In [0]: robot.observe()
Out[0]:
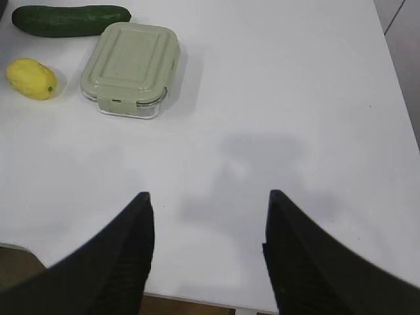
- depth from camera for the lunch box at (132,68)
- 0.399 meters
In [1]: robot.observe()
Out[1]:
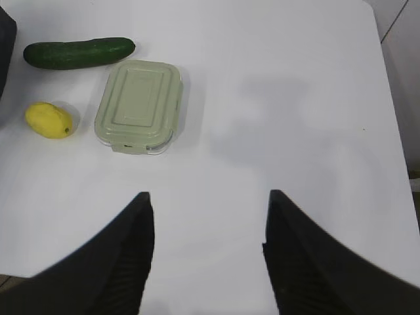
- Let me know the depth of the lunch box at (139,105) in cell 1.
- 0.438 meters
